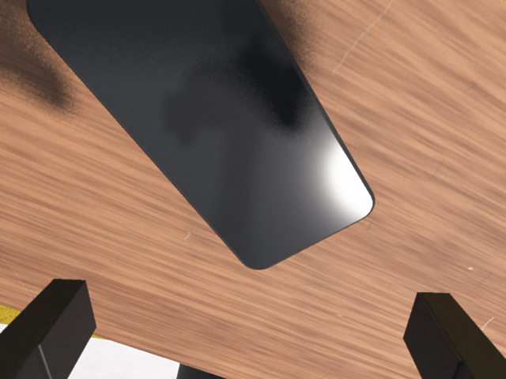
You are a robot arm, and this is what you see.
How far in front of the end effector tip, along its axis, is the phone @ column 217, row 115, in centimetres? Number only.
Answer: 6.9
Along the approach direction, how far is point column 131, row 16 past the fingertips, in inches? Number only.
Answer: 2.6
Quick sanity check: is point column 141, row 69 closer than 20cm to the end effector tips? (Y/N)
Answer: Y.
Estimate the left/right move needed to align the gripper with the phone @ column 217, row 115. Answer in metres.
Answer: 0.015 left
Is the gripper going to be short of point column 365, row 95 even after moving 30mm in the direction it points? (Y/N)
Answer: Y.
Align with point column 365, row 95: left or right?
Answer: right
